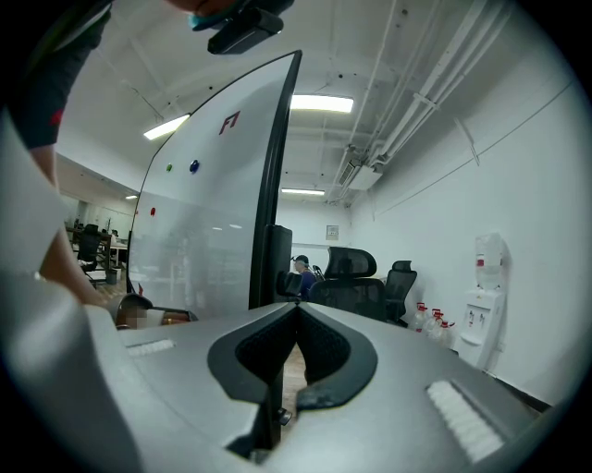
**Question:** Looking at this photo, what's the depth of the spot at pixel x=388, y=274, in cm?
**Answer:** The camera is separated from the spot at pixel x=388, y=274 by 198.3 centimeters.

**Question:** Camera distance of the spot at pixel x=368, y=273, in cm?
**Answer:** The spot at pixel x=368, y=273 lies at roughly 77.0 centimeters from the camera.

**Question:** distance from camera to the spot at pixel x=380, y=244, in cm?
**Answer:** In camera coordinates, the spot at pixel x=380, y=244 has a depth of 280.4 centimeters.

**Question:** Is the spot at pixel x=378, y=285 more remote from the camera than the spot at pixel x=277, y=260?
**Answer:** yep

